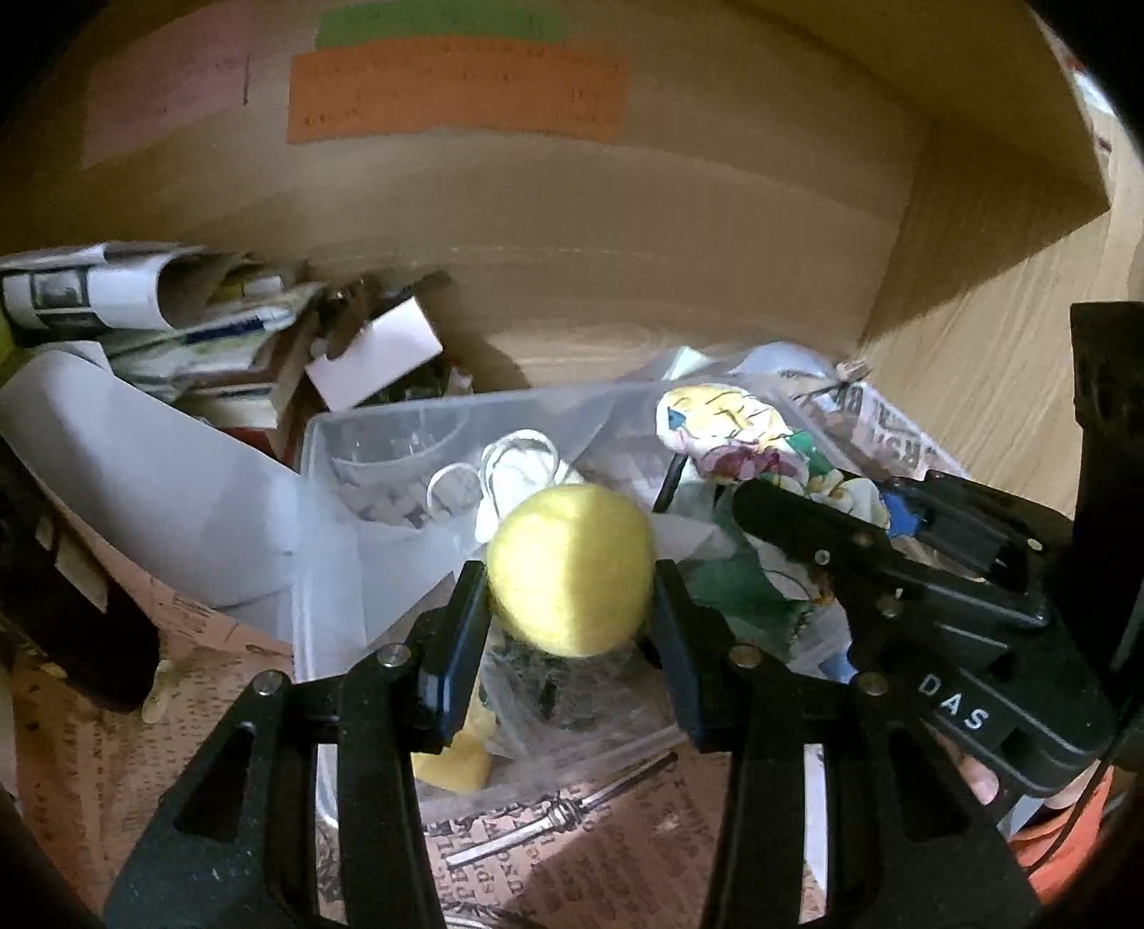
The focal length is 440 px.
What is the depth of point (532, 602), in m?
0.096
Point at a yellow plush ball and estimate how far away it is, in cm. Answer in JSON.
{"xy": [570, 559], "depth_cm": 9.6}
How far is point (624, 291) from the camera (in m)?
0.305
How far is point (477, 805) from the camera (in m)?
0.081
